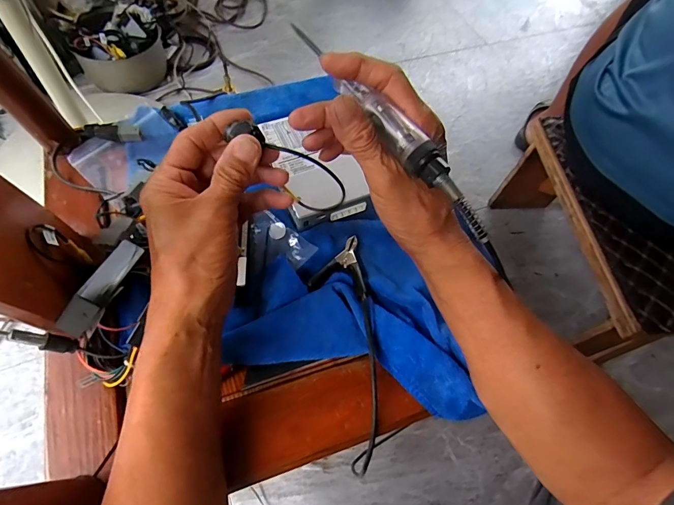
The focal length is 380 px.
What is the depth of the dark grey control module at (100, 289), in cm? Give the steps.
Edges: (130, 241), (67, 336)
Physical size ≈ 8.6 cm
Apparent size = √((130 − 67)² + (336 − 241)²) = 114 px
Depth = focal length × physical size ÷ apparent size = 380 × 8.6 ÷ 114 = 28.7 cm
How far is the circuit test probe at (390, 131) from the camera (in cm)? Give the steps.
Edges: (294, 24), (487, 243)
Physical size ≈ 20.4 cm
Apparent size = √((487 − 294)² + (243 − 24)²) = 292 px
Depth = focal length × physical size ÷ apparent size = 380 × 20.4 ÷ 292 = 26.5 cm
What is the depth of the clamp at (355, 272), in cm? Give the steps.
Edges: (352, 236), (362, 476)
Physical size ≈ 21.8 cm
Apparent size = √((362 − 352)² + (476 − 236)²) = 240 px
Depth = focal length × physical size ÷ apparent size = 380 × 21.8 ÷ 240 = 34.5 cm
